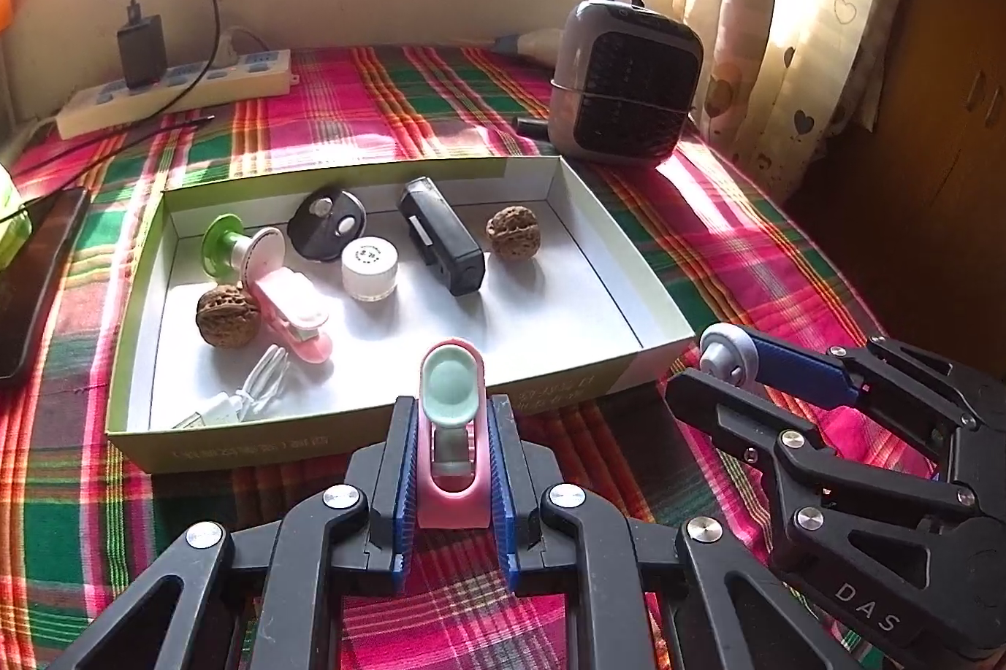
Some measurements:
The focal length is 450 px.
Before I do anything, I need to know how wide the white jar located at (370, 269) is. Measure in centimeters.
2.6 cm

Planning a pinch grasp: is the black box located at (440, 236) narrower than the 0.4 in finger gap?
no

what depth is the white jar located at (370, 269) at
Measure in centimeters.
20.3 cm

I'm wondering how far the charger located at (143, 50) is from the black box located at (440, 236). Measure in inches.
14.0 in

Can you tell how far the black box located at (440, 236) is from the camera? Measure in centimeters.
21.5 cm

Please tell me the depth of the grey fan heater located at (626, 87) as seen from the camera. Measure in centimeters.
28.6 cm

